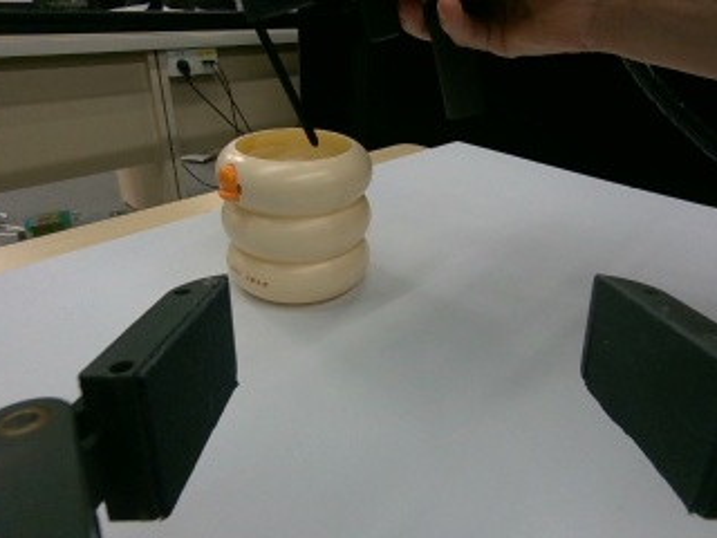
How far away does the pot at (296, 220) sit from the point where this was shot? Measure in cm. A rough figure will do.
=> 30
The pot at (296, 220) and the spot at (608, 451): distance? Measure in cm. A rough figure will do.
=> 21
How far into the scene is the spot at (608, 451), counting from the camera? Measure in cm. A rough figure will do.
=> 23
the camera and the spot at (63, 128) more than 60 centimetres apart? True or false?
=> True.
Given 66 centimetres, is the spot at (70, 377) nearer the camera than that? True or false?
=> True.
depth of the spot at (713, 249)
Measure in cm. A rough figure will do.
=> 44
